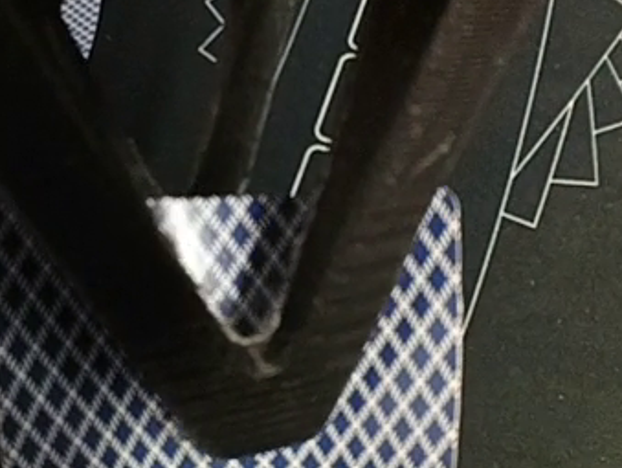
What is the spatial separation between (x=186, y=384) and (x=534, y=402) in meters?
0.145

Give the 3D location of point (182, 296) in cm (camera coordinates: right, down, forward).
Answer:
(-1.2, 0.6, 5.6)

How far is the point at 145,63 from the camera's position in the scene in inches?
8.71

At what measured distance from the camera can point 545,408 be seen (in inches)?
6.91

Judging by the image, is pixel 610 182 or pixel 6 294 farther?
pixel 610 182

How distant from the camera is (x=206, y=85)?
0.215 meters

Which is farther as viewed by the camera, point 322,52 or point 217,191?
point 322,52

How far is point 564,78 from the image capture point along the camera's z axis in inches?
7.68

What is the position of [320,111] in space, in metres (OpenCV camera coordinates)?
(0.003, -0.041, 0.206)

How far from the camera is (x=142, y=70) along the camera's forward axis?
22.1 cm

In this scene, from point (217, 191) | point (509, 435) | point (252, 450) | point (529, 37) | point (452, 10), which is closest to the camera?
point (452, 10)

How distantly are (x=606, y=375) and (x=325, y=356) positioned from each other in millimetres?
144

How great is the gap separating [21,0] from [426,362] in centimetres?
5.7

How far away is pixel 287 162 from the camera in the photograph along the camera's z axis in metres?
0.204

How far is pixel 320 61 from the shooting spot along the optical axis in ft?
0.689

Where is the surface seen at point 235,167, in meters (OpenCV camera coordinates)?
(-0.015, -0.013, 0.120)

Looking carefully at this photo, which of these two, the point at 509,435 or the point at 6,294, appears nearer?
the point at 6,294

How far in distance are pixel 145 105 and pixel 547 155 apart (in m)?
0.142

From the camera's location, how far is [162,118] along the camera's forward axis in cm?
21.5

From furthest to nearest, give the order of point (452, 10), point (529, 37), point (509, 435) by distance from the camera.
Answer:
point (529, 37)
point (509, 435)
point (452, 10)

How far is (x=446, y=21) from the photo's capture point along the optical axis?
0.160 ft

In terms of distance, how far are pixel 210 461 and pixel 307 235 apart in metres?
0.029

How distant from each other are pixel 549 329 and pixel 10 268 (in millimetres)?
161
